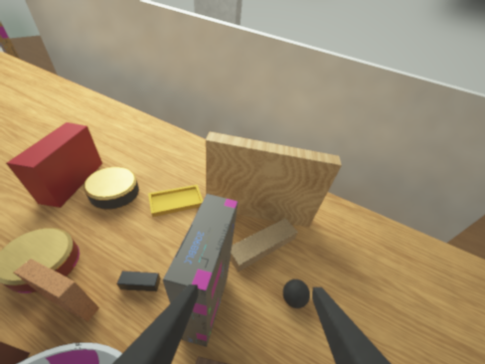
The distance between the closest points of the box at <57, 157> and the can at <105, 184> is 2.6 cm.
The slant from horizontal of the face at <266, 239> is 0 deg.
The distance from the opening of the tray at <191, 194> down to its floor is 0.8 cm.
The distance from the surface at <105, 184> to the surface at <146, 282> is 20.5 cm.
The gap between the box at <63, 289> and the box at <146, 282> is 2.9 cm.
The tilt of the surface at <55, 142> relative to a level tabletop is 1 deg.
